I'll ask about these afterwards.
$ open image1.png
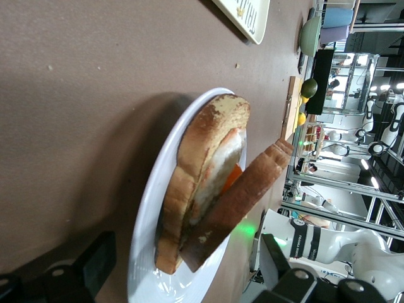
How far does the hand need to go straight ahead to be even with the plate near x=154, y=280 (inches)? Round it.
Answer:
1
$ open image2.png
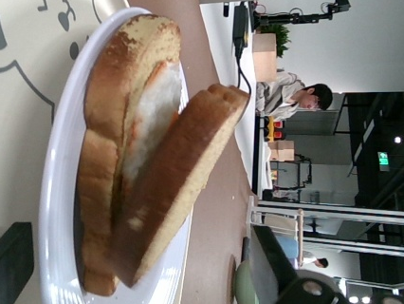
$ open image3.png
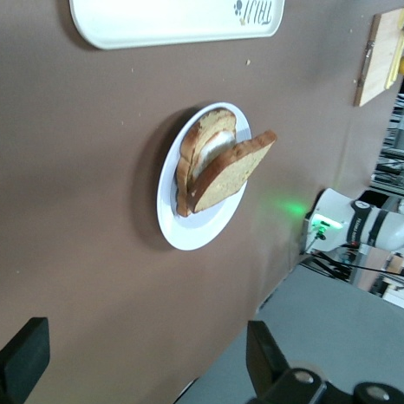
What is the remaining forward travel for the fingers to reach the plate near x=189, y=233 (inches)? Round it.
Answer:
14
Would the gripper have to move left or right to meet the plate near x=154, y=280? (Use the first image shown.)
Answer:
left
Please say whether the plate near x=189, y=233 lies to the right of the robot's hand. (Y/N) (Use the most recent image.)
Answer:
Y
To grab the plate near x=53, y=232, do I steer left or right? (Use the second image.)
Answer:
left
